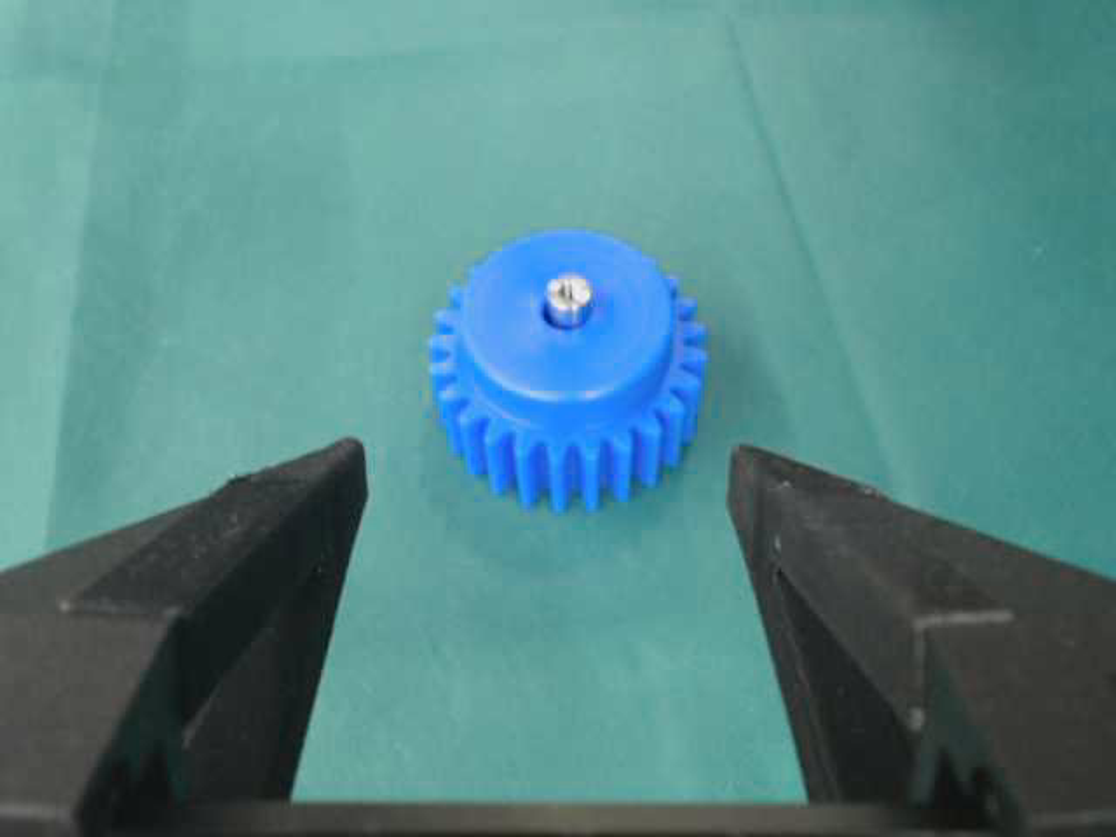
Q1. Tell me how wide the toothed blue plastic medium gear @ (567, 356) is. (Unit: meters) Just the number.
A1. 0.076

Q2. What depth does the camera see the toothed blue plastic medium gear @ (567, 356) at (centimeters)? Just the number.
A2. 30.0

